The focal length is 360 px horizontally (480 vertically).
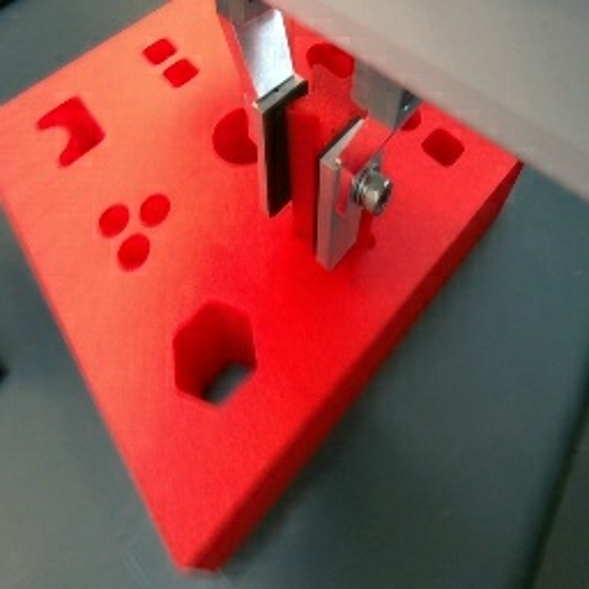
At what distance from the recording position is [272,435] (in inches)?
5.22

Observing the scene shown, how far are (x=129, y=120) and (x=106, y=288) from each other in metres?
0.09

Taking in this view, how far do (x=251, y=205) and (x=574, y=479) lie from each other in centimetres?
17.2

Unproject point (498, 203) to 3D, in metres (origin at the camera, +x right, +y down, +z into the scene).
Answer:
(0.121, -0.039, 0.205)

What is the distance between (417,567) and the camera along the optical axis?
0.512 ft

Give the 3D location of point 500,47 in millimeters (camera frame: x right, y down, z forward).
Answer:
(36, -31, 60)

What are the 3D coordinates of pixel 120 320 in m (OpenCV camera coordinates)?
(-0.070, 0.008, 0.151)

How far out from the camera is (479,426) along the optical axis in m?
0.18

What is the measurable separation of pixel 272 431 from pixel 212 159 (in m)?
0.11

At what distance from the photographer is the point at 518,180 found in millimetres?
240

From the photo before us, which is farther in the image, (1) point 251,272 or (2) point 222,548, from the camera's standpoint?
(1) point 251,272

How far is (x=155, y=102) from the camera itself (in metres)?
0.21

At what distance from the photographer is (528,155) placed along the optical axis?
0.06 m

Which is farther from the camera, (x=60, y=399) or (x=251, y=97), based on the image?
(x=60, y=399)

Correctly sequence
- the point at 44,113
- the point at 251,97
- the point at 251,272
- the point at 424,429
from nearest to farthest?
the point at 251,97
the point at 251,272
the point at 424,429
the point at 44,113

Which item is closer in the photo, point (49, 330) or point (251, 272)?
point (251, 272)

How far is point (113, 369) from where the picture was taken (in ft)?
0.47

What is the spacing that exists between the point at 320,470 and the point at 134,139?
6.51 inches

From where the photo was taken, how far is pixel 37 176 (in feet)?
0.60

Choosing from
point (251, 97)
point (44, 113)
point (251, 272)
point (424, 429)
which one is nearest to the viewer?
point (251, 97)

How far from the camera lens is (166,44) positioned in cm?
22.6

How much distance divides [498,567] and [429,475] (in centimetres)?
3.8

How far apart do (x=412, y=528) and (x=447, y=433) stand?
0.04 metres
